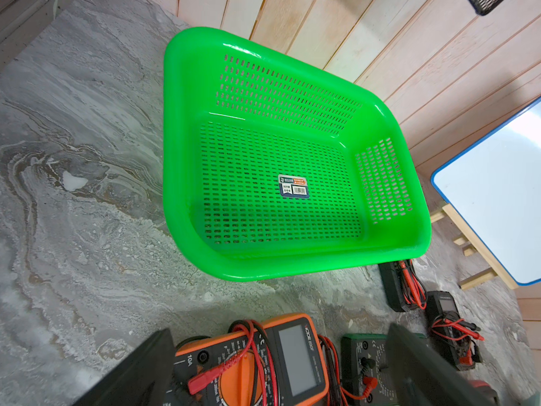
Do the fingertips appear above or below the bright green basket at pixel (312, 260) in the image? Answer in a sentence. The fingertips appear below the bright green basket at pixel (312, 260) in the image.
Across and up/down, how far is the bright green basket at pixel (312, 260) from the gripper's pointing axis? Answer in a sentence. To center the bright green basket at pixel (312, 260) on the tool axis, the gripper moves 0.032 m right and 0.056 m down.
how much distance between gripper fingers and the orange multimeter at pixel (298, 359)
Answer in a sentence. Measured at the fingertips, my distance to the orange multimeter at pixel (298, 359) is 0.175 m.
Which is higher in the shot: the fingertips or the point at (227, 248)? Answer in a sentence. In the shot, the point at (227, 248) appears higher than the fingertips.
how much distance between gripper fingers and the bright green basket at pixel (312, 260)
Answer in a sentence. Measured at the fingertips, my distance to the bright green basket at pixel (312, 260) is 0.131 m.
